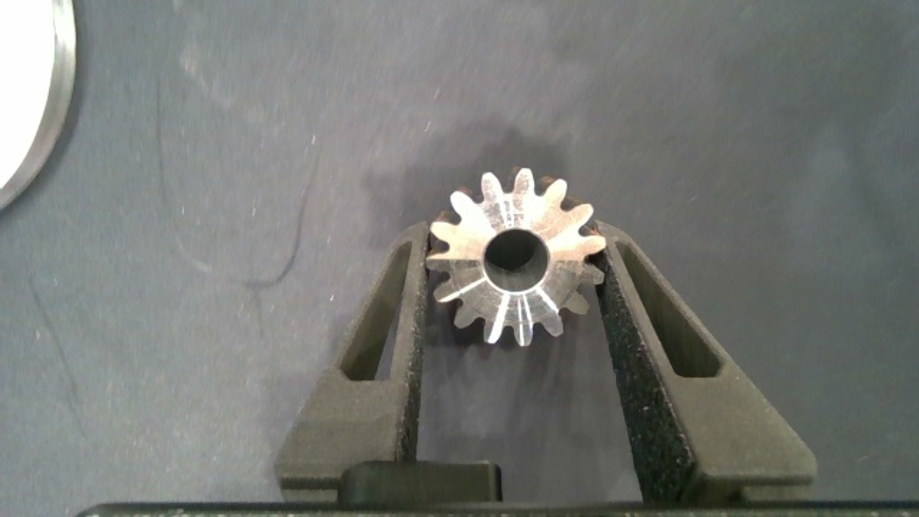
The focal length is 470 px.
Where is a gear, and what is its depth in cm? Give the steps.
Location: (519, 267)
Edges: (509, 327), (523, 168)
Apparent span = √((523 − 509)² + (327 − 168)²) = 160 px
True span ≈ 3.7 cm
Depth = focal length × true span / apparent span = 470 × 3.7 / 160 = 10.9 cm
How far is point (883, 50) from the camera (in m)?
0.13
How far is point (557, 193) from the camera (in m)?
0.11
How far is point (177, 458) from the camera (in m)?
0.16
